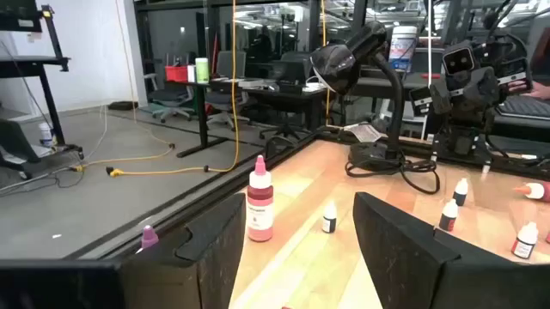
[request] is it lined up with the pink bottle @ 260,188 within 50mm or not
[reply] No
[request] Relative to the gripper, is the white cap @ 528,235 on the left?
[reply] No
[request] How far ahead of the fingertips is the white cap @ 528,235, measured along the gripper's pointing direction? Roughly is fine.
[reply] 204mm
